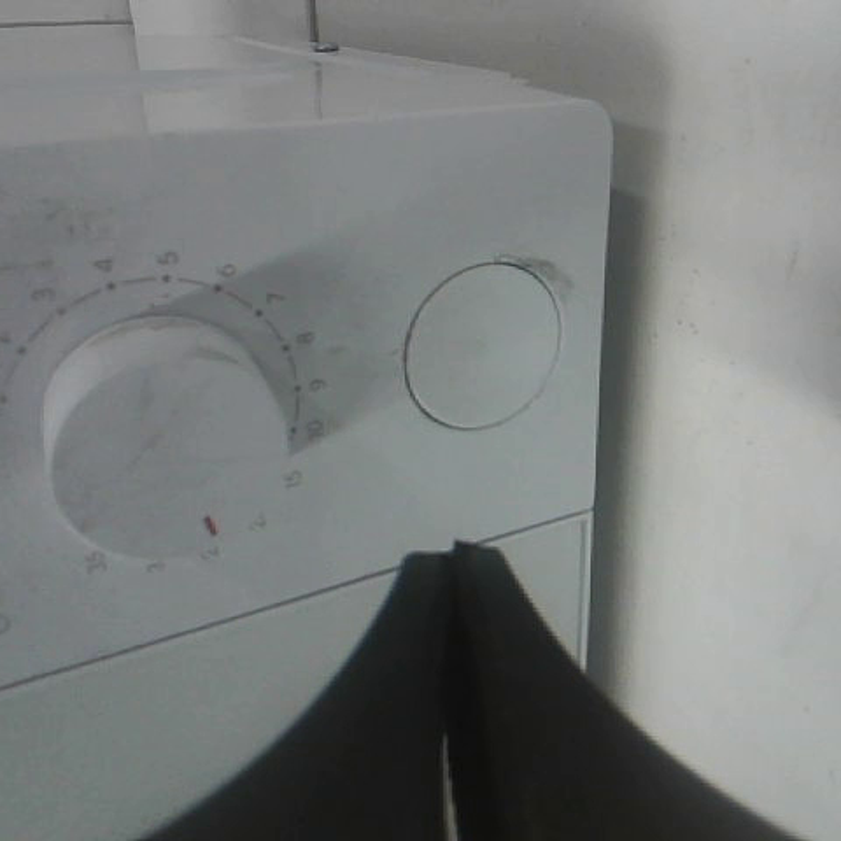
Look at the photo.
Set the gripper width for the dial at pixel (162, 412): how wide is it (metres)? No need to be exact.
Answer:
Something like 0.04 m.
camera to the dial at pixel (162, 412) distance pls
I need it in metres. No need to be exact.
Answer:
The camera is 0.14 m from the dial at pixel (162, 412).
